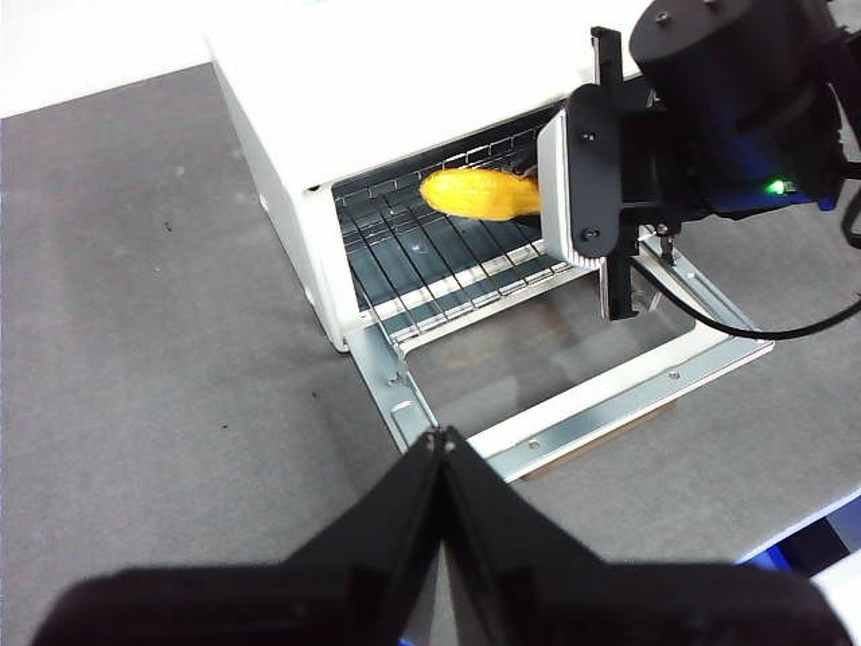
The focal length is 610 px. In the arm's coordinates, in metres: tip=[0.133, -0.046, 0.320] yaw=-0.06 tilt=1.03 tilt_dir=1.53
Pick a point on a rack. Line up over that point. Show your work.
Rack: at (444, 257)
Spot straight below the gripper: below the picture
Offset right in the picture ~ -0.005 m
Offset up in the picture ~ 0.304 m
Picture right, in the arm's axes = (cos(yaw), sin(yaw)) = (cos(-0.06), sin(-0.06)) = (0.998, -0.060)
Picture up, in the arm's axes = (-sin(yaw), cos(yaw)) = (0.060, 0.998)
Move = offset right * picture right + offset up * picture up = -0.005 * (0.998, -0.060) + 0.304 * (0.060, 0.998) = (0.013, 0.304) m
Goal = tip + move = (0.133, -0.046) + (0.013, 0.304) = (0.146, 0.258) m
Distance to move = sqrt(0.013**2 + 0.304**2) = 0.304 m
Lined up before moving (within 0.02 m)? 0.304 >= 0.02, so no
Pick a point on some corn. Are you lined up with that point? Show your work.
Corn: at (478, 195)
Spot straight below the gripper: below the picture
Offset right in the picture ~ 0.017 m
Offset up in the picture ~ 0.230 m
Picture right, in the arm's axes = (cos(yaw), sin(yaw)) = (cos(-0.06), sin(-0.06)) = (0.998, -0.060)
Picture up, in the arm's axes = (-sin(yaw), cos(yaw)) = (0.060, 0.998)
Move = offset right * picture right + offset up * picture up = 0.017 * (0.998, -0.060) + 0.230 * (0.060, 0.998) = (0.031, 0.229) m
Goal = tip + move = (0.133, -0.046) + (0.031, 0.229) = (0.164, 0.183) m
Distance to move = sqrt(0.031**2 + 0.229**2) = 0.231 m
Lined up (within 0.02 m)? 0.231 >= 0.02, so no
